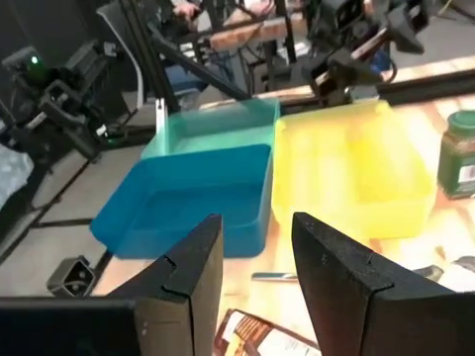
How far is the round green-lidded jar laterally from where the fingertips are?
That's 0.261 m right.

Moving forward 0.37 m along where it's aimed, does the hand stay short of the round green-lidded jar? Return a boolean.
False

what's the forward distance to the jar lid from the fingertips along the gripper's axis
Something like 0.265 m.

